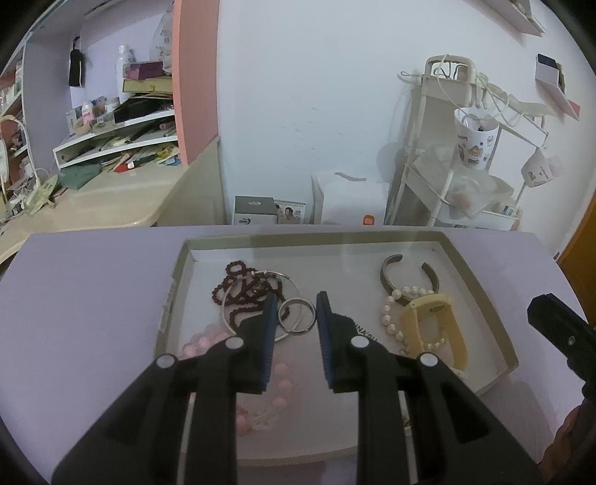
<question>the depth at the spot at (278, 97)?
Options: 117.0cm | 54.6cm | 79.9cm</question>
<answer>54.6cm</answer>
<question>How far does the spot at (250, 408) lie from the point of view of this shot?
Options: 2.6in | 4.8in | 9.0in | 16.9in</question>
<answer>4.8in</answer>
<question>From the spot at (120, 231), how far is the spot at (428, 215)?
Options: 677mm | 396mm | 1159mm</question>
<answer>677mm</answer>
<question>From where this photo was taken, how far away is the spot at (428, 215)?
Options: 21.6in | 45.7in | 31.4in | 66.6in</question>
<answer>21.6in</answer>
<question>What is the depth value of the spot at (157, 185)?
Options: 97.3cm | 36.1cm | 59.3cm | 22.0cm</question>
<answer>36.1cm</answer>
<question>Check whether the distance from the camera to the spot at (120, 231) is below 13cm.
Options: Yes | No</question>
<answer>No</answer>
